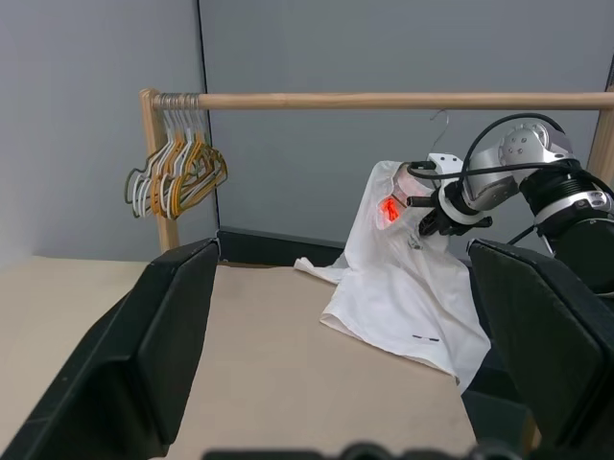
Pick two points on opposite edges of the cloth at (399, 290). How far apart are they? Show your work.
Actual size ≈ 21.5 cm
Opposite edges: (338, 330), (453, 256)
Size in the image = √((453 − 338)² + (330 − 256)²) = 137 px
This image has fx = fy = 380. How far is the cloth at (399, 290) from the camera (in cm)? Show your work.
Depth = focal length × actual size ÷ size in the image = 380 × 21.5 ÷ 137 = 59.6 cm
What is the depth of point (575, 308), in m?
0.066
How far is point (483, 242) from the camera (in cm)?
10.2
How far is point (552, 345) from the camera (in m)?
0.070
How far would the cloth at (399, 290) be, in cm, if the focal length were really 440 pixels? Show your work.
Depth = focal length × actual size ÷ size in the image = 440 × 21.5 ÷ 137 = 69.1 cm
